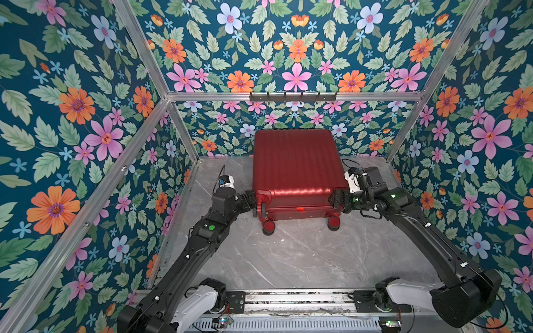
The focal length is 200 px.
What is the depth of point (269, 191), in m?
0.783
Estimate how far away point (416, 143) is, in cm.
102.5
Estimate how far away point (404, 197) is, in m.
0.522
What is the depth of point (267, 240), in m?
0.903
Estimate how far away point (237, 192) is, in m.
1.072
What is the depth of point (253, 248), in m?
0.888
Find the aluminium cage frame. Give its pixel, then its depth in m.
(417, 95), 0.927 m
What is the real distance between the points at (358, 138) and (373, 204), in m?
0.707
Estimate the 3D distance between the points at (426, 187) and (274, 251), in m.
0.770
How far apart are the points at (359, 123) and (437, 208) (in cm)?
53.8
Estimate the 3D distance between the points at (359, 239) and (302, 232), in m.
0.255
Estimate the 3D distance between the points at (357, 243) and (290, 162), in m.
0.545
